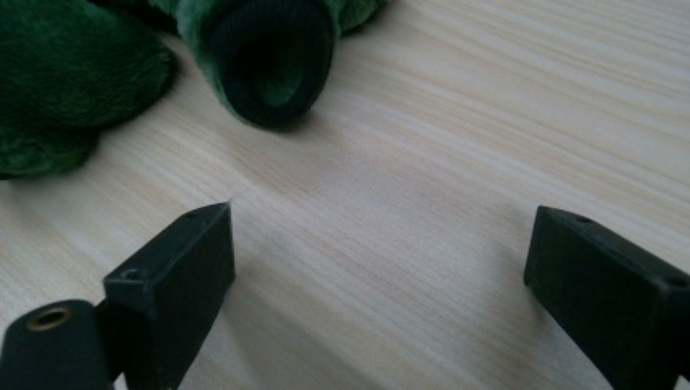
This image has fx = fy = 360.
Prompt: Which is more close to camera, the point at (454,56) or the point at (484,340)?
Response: The point at (484,340) is nearer.

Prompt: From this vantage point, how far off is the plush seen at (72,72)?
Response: It's 0.111 meters away.

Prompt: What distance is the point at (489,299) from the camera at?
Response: Depth: 0.100 meters.

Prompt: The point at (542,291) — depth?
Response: It's 0.082 meters away.

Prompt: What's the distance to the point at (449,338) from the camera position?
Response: It's 0.095 meters away.

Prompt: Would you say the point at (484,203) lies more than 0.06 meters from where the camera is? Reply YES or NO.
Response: YES

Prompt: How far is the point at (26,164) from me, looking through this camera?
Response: Roughly 0.110 meters.

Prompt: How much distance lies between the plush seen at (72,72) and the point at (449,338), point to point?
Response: It's about 0.139 meters.

